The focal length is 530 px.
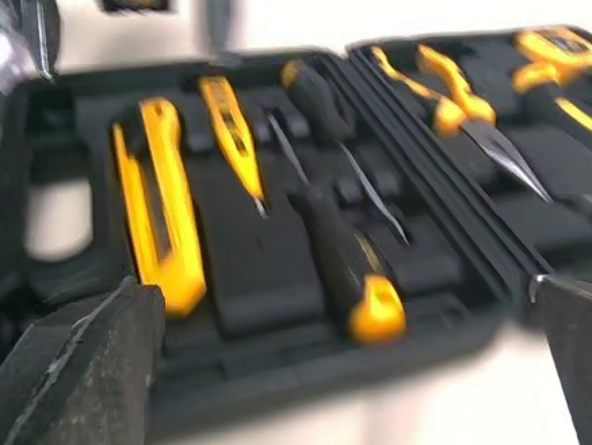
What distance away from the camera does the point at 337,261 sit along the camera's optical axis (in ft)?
0.666

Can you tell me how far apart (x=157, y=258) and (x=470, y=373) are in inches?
4.94

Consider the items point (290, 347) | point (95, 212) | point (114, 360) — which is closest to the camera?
point (114, 360)

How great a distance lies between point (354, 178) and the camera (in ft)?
0.833

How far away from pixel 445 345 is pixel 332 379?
40mm

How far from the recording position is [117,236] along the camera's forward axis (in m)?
0.222

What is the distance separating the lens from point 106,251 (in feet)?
0.701

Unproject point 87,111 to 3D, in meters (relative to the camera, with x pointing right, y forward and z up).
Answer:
(-0.113, 0.292, 0.059)

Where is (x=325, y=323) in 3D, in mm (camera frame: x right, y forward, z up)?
(11, 196, -38)

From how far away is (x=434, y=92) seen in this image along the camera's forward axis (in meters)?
0.302

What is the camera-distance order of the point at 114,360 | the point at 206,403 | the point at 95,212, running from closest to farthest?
the point at 114,360
the point at 206,403
the point at 95,212

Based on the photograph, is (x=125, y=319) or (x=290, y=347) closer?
(x=125, y=319)

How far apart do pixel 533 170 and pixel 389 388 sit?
13.7 cm

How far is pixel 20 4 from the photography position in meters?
0.286

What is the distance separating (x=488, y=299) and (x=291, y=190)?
99 mm

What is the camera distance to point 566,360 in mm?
86

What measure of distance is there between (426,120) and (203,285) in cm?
15.8

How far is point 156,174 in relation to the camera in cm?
24.5

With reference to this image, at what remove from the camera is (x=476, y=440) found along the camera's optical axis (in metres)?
0.166

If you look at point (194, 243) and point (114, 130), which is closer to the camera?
point (194, 243)

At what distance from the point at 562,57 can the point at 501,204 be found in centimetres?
16.1

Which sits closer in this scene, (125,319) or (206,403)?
(125,319)

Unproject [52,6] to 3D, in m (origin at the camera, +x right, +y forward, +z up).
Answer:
(-0.132, 0.294, 0.117)
